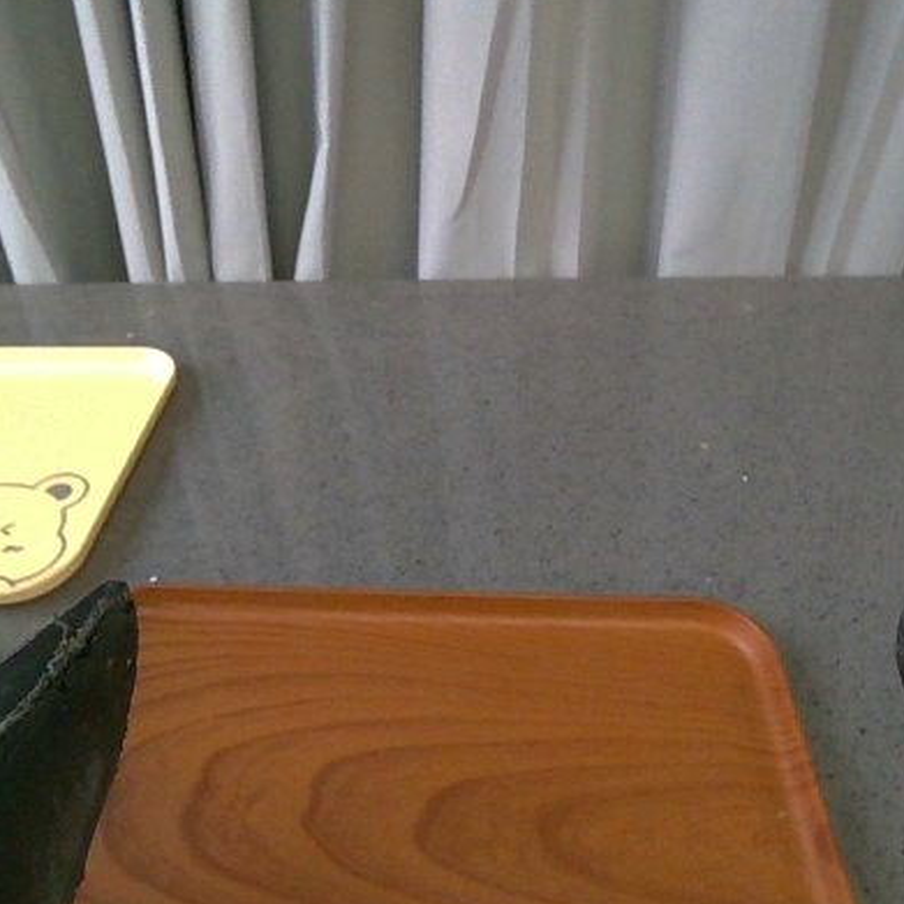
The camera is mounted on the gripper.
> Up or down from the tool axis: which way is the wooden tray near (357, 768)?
down
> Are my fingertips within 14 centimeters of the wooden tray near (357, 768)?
no
